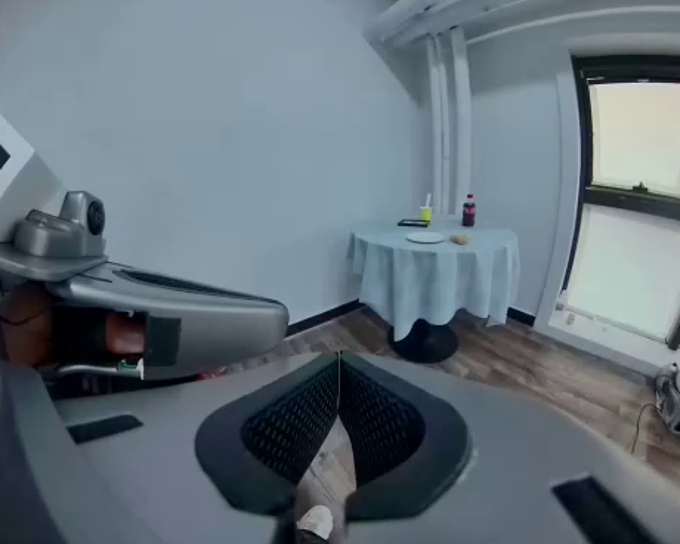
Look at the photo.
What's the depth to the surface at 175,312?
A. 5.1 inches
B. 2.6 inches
B. 2.6 inches
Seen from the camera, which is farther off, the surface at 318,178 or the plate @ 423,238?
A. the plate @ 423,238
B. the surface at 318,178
B. the surface at 318,178
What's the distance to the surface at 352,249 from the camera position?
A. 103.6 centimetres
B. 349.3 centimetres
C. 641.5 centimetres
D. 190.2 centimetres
A. 103.6 centimetres
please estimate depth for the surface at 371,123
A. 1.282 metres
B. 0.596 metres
A. 1.282 metres
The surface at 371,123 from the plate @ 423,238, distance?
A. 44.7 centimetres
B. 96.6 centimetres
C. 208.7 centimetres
B. 96.6 centimetres
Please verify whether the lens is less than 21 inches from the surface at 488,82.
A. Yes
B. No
B. No
